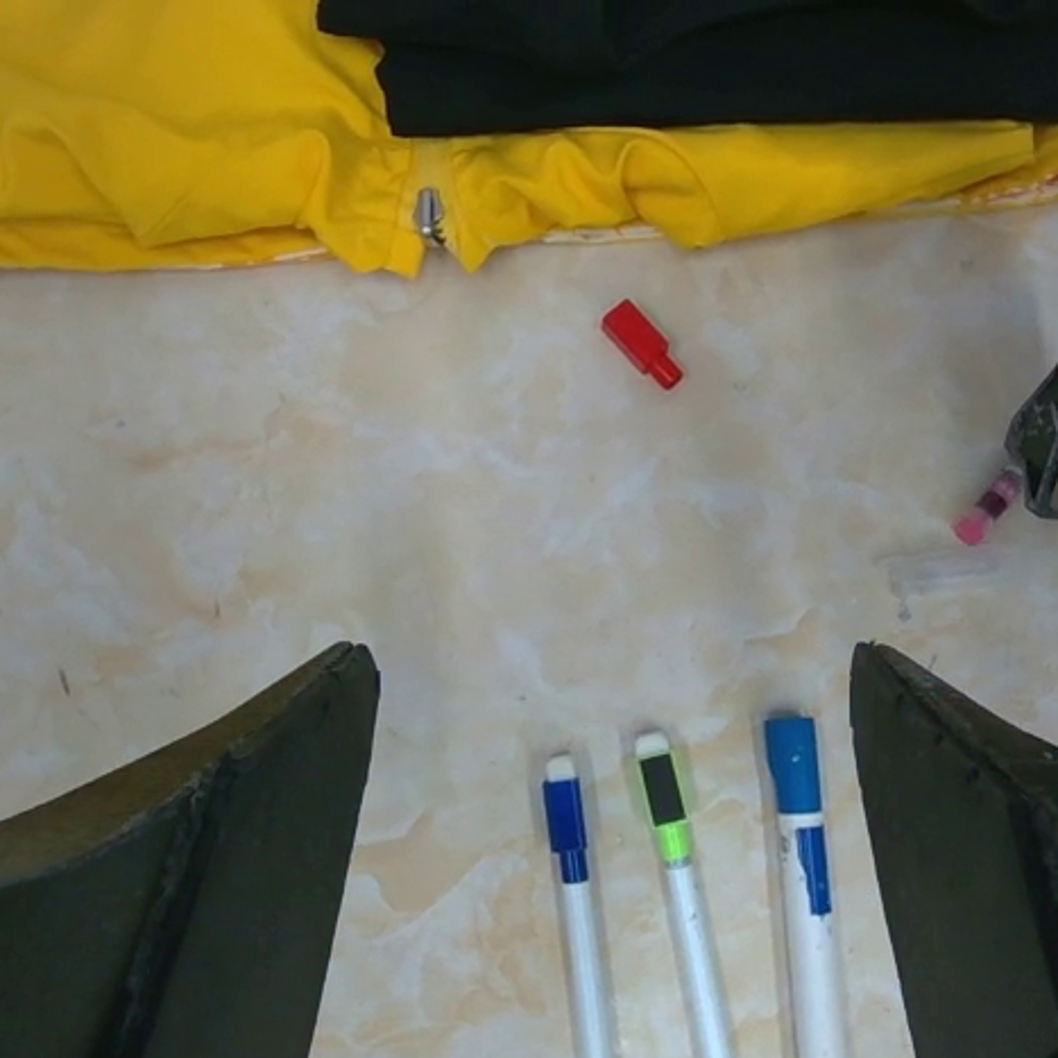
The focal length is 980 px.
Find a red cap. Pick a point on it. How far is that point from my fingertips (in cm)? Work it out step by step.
Where the fingertips would meet: pixel (611, 671), depth ~ 14.9 cm
Red cap: pixel (633, 334), depth ~ 34.7 cm
Ahead = object depth - fingertip depth = 34.7 - 14.9 = 19.8 cm
Right of the fingertips ~ 0.8 cm
Down from the fingertips ~ -9.3 cm
Distance = sqrt(ahead**2 + right**2 + down**2) = sqrt(19.8**2 + 0.8**2 + (-9.3)**2) = 21.9 cm
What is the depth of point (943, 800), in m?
0.107
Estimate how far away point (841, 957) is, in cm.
32.3
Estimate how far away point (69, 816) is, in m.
0.083
